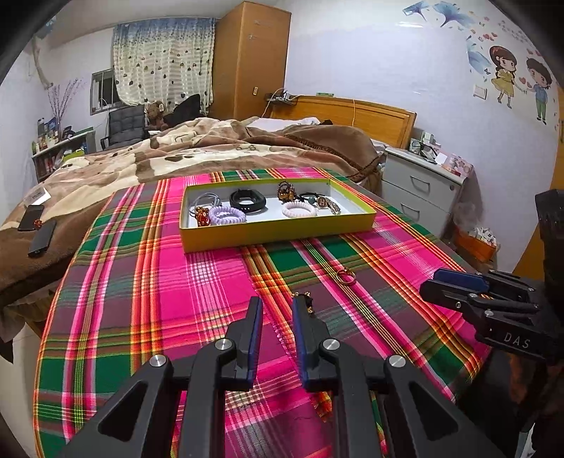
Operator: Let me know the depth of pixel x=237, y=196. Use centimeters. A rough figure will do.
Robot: 36 centimetres
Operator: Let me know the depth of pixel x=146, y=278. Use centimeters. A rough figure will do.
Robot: 20 centimetres
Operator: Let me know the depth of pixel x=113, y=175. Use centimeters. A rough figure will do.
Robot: 61 centimetres
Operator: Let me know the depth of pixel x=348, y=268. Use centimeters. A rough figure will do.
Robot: 25 centimetres
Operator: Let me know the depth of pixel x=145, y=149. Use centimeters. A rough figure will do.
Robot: 90 centimetres
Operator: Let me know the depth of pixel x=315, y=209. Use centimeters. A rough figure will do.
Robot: 35 centimetres
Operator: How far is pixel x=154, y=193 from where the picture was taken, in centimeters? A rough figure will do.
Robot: 38 centimetres
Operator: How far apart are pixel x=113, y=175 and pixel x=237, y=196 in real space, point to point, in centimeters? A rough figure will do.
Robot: 63 centimetres
